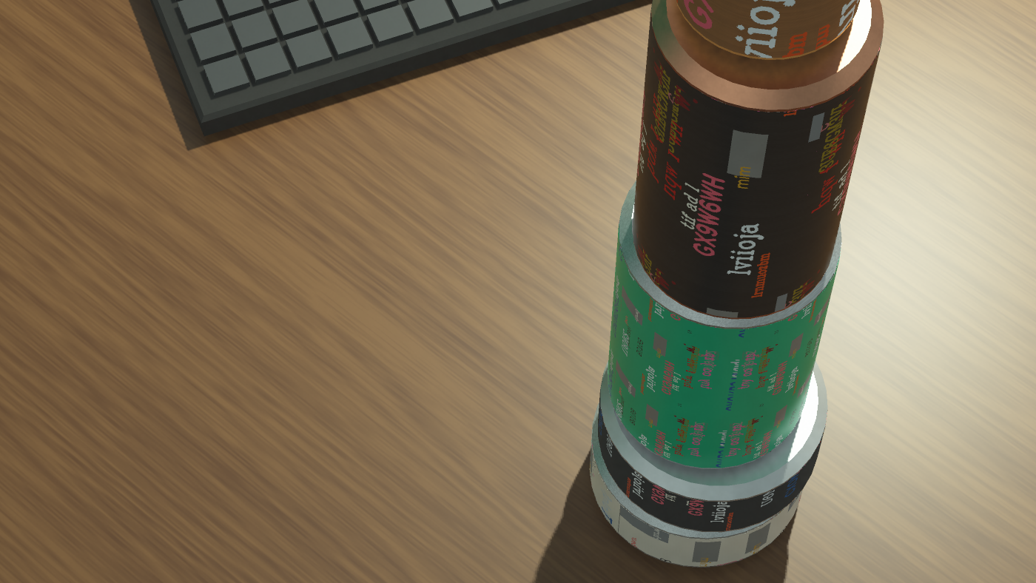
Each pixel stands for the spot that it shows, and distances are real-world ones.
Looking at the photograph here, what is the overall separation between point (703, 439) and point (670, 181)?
0.492ft

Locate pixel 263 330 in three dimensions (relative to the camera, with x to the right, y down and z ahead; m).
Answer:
(-0.106, 0.016, 0.922)

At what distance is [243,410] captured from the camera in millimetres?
903

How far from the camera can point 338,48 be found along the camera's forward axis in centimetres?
97.7

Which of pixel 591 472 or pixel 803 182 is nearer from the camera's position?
pixel 803 182

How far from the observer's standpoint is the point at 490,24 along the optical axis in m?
0.99

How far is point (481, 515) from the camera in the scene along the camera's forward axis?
879mm

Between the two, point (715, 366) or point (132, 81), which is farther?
point (132, 81)

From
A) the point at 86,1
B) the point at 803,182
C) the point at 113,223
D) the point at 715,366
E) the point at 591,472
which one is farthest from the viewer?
the point at 86,1

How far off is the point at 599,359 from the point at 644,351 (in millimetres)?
159

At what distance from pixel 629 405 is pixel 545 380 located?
0.381 ft

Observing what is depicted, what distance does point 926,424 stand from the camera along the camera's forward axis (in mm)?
900

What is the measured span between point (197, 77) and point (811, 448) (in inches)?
12.96

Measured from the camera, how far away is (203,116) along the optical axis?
0.96 m

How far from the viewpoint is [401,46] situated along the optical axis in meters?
0.98

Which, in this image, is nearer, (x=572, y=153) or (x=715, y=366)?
(x=715, y=366)

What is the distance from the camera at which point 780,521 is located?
85.6cm

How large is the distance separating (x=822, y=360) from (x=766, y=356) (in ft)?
0.59

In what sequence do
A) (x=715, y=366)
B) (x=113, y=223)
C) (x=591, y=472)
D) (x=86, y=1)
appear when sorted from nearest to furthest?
(x=715, y=366), (x=591, y=472), (x=113, y=223), (x=86, y=1)

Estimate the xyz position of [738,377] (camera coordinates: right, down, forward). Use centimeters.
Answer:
(7.4, 2.9, 74.8)

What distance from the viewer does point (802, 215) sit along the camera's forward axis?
0.67 m

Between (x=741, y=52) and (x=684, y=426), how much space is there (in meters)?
0.20

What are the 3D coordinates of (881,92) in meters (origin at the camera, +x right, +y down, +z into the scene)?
(0.161, -0.089, 0.986)
